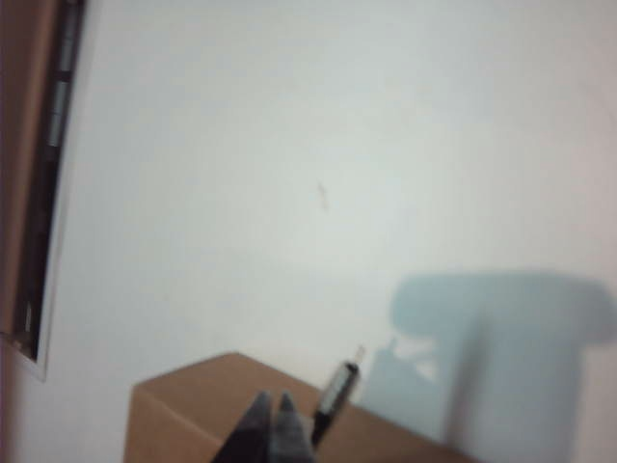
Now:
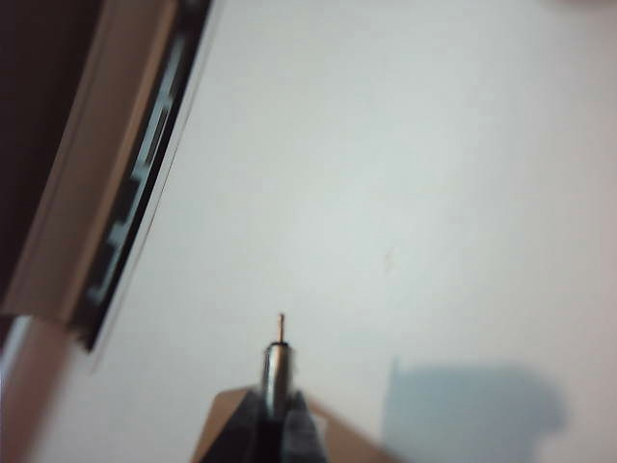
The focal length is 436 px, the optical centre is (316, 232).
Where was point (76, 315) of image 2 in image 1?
[16, 324]
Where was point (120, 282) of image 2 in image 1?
[48, 279]
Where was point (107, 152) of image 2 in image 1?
[8, 135]
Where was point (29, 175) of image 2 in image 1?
out of view
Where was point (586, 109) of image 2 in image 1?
out of view
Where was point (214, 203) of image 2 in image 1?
[123, 167]
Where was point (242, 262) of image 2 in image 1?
[164, 231]
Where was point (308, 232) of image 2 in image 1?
[228, 179]
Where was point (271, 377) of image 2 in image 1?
moved
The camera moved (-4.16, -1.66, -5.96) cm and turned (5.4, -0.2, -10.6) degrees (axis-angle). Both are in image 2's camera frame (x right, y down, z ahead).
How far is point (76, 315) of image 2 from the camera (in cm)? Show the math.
Same point in image 1: (16, 324)
Lens distortion: small
Corrected for the turn = (16, 324) rotated by (-5.4, 0.2, 10.6) degrees = (-3, 309)
Shift in x = -3 - 76 = -79 px
Pixels from centre = -3 - 316 = -319 px
Depth = (focal length * move right - pixels from centre * move ahead) / shift = (436 * (-4.16) - (-319) * (-5.96)) / (-79) = (-1813.76 - 1901.24) / (-79) = -3715 / (-79) = 47.0 cm
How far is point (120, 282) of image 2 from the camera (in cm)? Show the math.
Same point in image 1: (48, 279)
Lens distortion: small
Corrected for the turn = (48, 279) rotated by (-5.4, 0.2, 10.6) degrees = (40, 270)
Shift in x = 40 - 120 = -80 px
Pixels from centre = 40 - 316 = -276 px
Depth = (focal length * move right - pixels from centre * move ahead) / shift = (436 * (-4.16) - (-276) * (-5.96)) / (-80) = (-1813.76 - 1644.96) / (-80) = -3458.72 / (-80) = 43.2 cm
